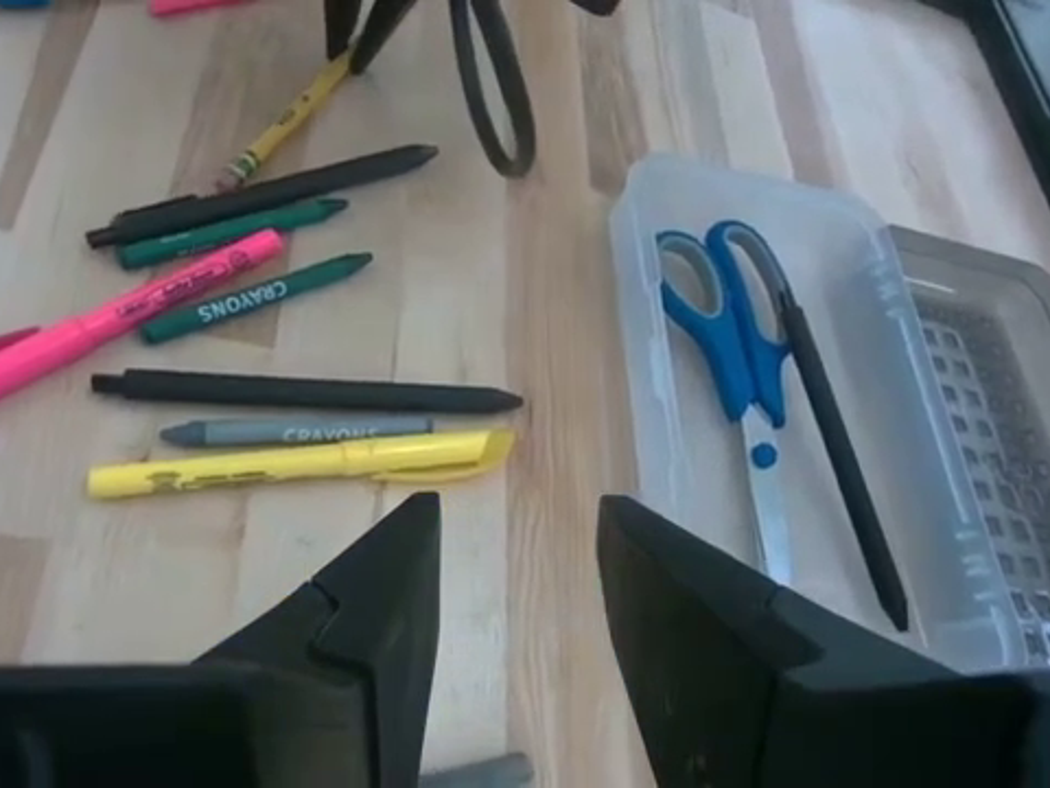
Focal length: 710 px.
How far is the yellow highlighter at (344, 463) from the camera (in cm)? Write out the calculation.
Real span ≈ 13.3 cm
Edges: (87, 481), (506, 453)
Span in pixels = sqrt((506 - 87)^2 + (481 - 453)^2) = 420 px
Distance = focal length * real span / span in pixels = 710 * 13.3 / 420 = 22.5 cm
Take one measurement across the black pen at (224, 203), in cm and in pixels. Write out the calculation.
Real span ≈ 14.3 cm
Edges: (86, 238), (436, 150)
Span in pixels = sqrt((436 - 86)^2 + (238 - 150)^2) = 361 px
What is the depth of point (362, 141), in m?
0.30
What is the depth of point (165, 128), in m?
0.27
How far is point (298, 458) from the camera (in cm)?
22.7
